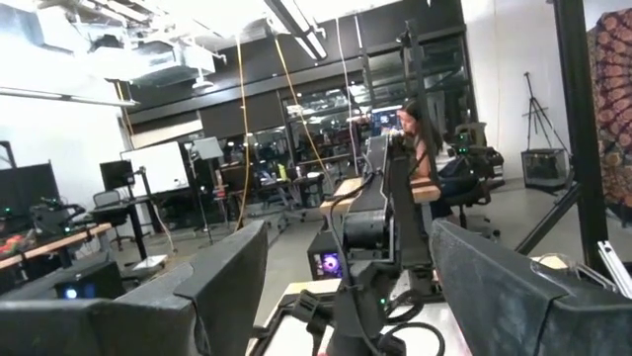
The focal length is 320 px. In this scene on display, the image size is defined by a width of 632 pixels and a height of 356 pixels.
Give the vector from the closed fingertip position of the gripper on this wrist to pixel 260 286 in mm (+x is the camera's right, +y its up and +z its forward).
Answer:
(-28, -13, -13)

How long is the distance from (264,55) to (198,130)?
1514mm

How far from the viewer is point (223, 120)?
16.084 feet

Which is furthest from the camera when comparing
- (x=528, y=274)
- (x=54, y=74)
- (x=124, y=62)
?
(x=124, y=62)

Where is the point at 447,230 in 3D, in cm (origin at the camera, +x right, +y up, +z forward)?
(3.8, -1.5, 9.5)

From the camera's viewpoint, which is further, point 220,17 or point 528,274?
point 220,17

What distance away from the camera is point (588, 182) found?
0.65 m

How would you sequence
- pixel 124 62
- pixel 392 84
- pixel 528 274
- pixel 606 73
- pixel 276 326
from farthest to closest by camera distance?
pixel 392 84
pixel 124 62
pixel 606 73
pixel 276 326
pixel 528 274

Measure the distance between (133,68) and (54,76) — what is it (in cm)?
84.2

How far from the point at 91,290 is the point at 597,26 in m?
4.86

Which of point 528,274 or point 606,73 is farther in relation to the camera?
point 606,73

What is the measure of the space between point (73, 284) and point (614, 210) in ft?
15.59

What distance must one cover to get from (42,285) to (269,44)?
3.87 metres

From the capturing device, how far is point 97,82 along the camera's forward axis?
4.06 meters

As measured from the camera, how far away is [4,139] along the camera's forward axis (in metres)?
3.29

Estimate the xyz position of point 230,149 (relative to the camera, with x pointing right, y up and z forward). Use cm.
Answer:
(-135.8, 48.1, 489.9)

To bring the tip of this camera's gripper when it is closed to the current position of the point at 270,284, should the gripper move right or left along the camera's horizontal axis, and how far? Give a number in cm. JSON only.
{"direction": "left", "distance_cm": 46.3}

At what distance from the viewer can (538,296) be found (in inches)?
2.37

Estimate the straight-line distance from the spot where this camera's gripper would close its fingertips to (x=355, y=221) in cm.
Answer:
35.4

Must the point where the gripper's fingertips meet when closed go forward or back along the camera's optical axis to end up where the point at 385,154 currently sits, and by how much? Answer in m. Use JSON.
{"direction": "forward", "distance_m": 0.438}

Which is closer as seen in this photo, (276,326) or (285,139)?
(276,326)

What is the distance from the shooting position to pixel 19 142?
3.42m

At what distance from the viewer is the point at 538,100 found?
4.62m

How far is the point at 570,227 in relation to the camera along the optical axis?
2.92 metres

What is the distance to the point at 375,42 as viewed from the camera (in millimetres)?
4635

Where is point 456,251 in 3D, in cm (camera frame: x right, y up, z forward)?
(3.8, -1.9, 8.8)

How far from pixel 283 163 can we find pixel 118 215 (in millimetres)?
2172
